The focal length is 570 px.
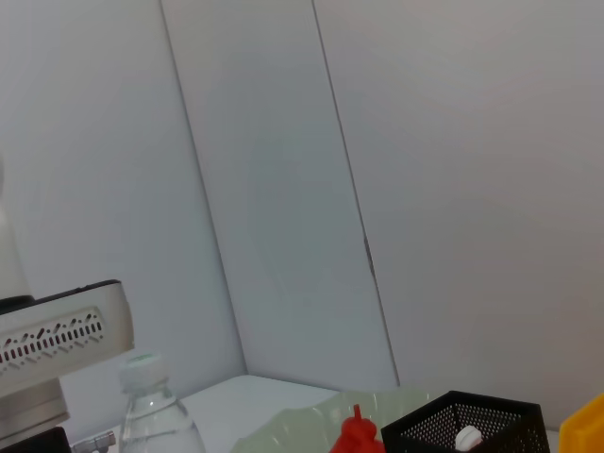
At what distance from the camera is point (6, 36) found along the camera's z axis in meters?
0.842

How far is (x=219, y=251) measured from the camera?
101.7 centimetres

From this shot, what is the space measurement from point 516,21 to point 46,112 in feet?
2.235

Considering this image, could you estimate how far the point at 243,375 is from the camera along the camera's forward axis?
40.21 inches

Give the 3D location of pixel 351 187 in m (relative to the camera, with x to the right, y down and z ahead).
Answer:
(0.053, -0.050, 0.703)

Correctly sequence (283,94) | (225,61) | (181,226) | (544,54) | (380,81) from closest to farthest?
(544,54) < (380,81) < (283,94) < (225,61) < (181,226)

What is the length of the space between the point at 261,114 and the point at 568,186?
0.455m

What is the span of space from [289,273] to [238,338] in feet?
0.788

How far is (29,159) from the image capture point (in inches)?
33.34

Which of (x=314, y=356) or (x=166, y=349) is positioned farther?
(x=166, y=349)

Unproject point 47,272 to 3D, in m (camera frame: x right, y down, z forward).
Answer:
(-0.384, 0.066, 0.849)

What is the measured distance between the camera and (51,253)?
2.805 ft

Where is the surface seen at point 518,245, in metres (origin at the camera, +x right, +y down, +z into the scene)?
(0.197, 0.017, 0.540)

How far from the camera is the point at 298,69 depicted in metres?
0.736

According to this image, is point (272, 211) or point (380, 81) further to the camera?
point (272, 211)

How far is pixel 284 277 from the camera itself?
861mm

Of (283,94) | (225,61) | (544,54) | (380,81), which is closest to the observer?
(544,54)

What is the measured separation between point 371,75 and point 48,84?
520mm

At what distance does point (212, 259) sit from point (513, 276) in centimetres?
58.9

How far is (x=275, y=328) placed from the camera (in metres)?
0.915

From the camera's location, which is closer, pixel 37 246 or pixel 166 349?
pixel 37 246

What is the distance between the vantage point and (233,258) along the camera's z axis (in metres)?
0.975

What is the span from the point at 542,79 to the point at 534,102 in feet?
0.065
